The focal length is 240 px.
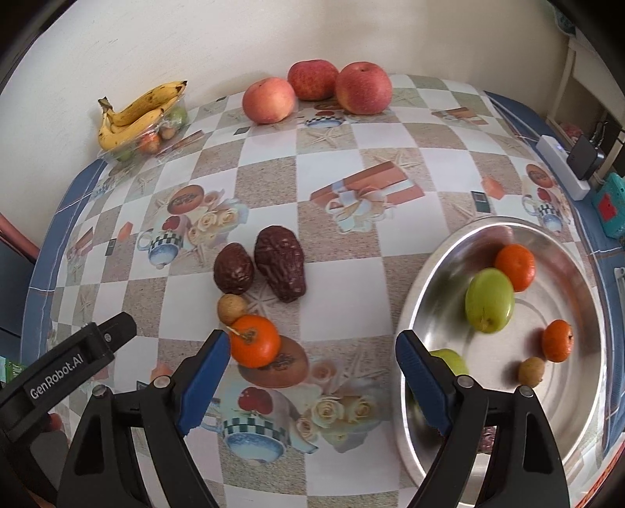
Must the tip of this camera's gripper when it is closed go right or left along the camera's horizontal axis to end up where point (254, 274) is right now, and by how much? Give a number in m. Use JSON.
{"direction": "left", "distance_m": 0.047}

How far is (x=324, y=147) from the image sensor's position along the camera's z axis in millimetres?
232

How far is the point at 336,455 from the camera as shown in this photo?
0.414ft

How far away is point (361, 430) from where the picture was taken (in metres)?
0.13

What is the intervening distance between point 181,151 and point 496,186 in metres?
0.41

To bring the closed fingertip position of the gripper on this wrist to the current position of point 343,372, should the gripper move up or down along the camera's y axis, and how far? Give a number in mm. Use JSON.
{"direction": "down", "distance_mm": 34}

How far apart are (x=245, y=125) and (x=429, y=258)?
1.001 feet

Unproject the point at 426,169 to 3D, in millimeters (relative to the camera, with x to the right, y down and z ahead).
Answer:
(114, -99, 204)

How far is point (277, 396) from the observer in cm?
14.9

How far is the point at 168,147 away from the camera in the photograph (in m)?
0.31

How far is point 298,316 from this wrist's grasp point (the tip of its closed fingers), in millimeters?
44

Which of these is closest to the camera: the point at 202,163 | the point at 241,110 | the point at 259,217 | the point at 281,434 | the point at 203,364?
the point at 203,364

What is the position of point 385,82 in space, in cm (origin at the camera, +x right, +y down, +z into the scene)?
(9.1, -22.8, 21.8)

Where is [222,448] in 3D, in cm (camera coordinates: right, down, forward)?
(-6.7, 13.5, 13.4)

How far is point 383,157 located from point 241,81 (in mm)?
335

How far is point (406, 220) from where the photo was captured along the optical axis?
0.19 m

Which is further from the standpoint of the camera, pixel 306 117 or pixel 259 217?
pixel 306 117

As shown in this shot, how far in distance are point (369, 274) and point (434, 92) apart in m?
0.35

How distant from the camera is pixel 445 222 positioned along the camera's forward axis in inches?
7.25

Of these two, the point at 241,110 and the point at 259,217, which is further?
the point at 241,110

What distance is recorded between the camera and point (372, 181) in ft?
0.68

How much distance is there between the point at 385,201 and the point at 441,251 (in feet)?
0.25

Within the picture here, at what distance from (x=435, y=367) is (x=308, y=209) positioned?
0.17 m

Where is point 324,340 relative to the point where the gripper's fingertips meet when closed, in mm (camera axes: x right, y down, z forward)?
(8, 14, 33)

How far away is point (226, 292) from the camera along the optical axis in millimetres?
170

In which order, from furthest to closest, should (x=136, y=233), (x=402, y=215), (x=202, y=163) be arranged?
1. (x=202, y=163)
2. (x=136, y=233)
3. (x=402, y=215)

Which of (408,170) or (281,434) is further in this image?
(408,170)
